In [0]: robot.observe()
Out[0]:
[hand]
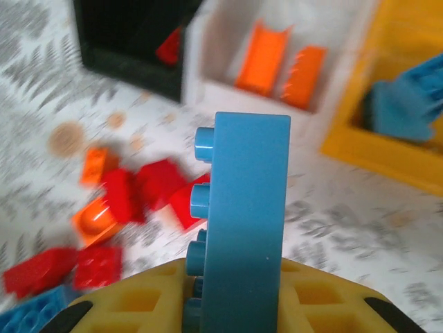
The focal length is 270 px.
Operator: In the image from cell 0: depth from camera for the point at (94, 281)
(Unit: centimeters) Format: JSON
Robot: {"answer_cm": 21}
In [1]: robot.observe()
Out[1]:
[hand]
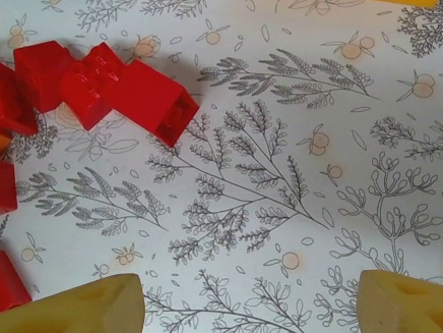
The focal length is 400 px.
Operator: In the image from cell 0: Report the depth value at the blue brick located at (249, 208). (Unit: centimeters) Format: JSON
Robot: {"answer_cm": 7}
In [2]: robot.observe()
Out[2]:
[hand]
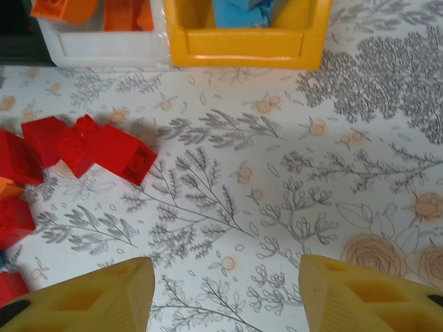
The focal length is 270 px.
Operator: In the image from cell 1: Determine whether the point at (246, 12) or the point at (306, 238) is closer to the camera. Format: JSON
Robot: {"answer": "point at (306, 238)"}
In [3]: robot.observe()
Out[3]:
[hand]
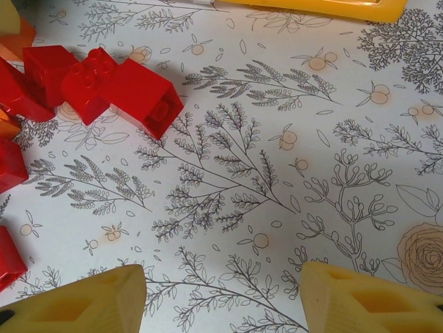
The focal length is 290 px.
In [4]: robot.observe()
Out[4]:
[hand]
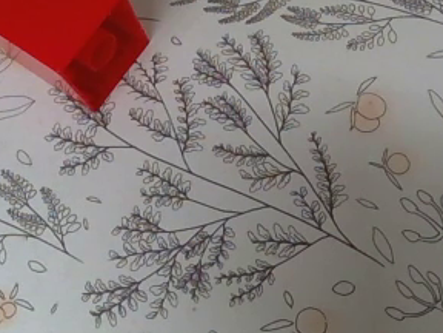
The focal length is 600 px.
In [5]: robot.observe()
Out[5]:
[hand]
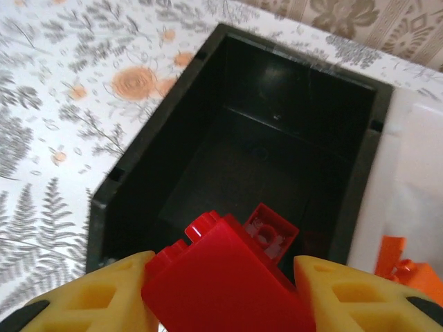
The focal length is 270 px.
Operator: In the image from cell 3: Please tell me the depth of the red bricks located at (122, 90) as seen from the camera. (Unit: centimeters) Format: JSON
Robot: {"answer_cm": 18}
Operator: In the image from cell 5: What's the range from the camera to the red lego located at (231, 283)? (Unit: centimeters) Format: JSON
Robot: {"answer_cm": 7}
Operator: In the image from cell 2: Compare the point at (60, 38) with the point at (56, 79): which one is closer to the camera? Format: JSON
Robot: {"answer": "point at (60, 38)"}
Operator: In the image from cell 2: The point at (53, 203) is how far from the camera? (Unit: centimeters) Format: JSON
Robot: {"answer_cm": 24}
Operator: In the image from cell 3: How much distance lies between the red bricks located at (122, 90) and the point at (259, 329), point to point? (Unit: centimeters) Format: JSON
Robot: {"answer_cm": 16}
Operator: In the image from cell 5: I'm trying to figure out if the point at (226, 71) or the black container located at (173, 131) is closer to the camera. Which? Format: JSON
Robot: {"answer": "black container located at (173, 131)"}
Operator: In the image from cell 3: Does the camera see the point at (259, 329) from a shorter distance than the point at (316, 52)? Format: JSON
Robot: {"answer": true}
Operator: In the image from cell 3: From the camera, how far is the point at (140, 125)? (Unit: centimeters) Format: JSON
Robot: {"answer_cm": 18}
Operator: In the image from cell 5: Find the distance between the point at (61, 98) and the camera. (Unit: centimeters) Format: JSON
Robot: {"answer_cm": 25}
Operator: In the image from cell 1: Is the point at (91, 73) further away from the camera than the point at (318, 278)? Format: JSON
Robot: {"answer": true}
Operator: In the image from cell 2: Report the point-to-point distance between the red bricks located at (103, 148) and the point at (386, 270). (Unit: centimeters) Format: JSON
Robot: {"answer_cm": 22}
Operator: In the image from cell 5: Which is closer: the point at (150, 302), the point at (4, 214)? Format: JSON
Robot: {"answer": "point at (150, 302)"}
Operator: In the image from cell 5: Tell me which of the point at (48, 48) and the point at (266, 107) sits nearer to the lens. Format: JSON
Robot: {"answer": "point at (266, 107)"}
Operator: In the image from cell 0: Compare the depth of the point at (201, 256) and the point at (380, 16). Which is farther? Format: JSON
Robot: {"answer": "point at (380, 16)"}
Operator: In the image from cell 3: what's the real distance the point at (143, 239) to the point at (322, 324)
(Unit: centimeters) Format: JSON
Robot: {"answer_cm": 13}
